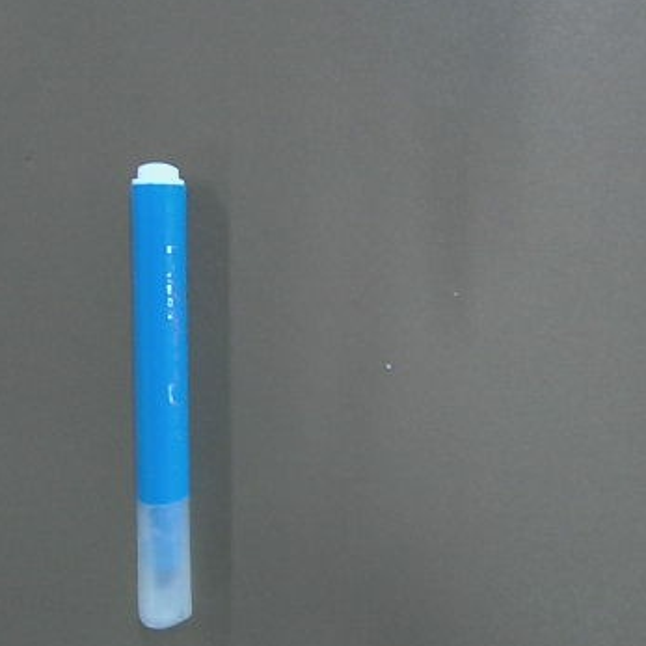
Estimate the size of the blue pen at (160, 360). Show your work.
True size ≈ 13.5 cm
Endpoints: (157, 162), (166, 626)
Apparent size = sqrt((166 - 157)^2 + (626 - 162)^2) = 464 px
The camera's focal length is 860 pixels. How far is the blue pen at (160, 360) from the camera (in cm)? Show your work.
Depth = focal length * true size / apparent size = 860 * 13.5 / 464 = 25.0 cm
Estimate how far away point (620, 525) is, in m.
0.254
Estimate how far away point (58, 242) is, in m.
0.258
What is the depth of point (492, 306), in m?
0.254
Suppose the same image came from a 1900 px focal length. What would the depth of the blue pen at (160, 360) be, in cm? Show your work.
Depth = focal length * true size / apparent size = 1900 * 13.5 / 464 = 55.3 cm
